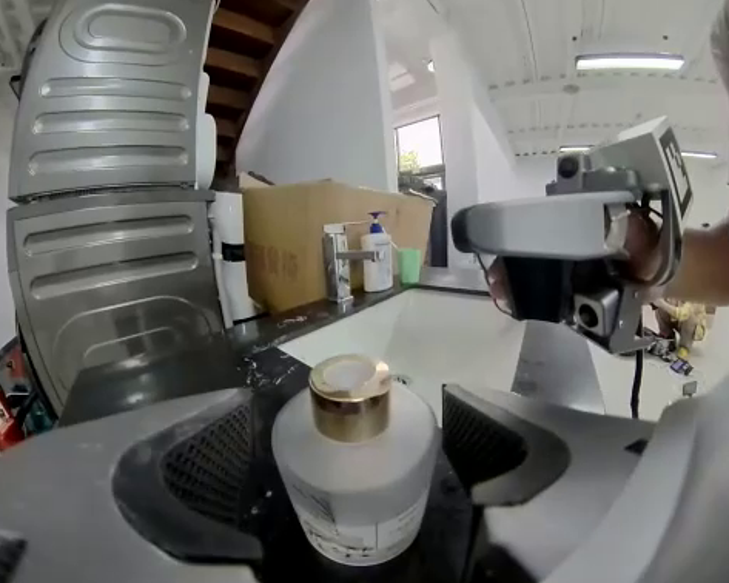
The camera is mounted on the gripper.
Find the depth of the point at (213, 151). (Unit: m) About 0.531 metres.
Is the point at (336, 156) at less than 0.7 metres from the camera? No.
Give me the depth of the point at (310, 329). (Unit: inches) About 15.4 inches.
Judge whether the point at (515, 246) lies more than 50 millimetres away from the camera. Yes.
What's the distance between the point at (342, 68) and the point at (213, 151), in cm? About 105.0 centimetres.
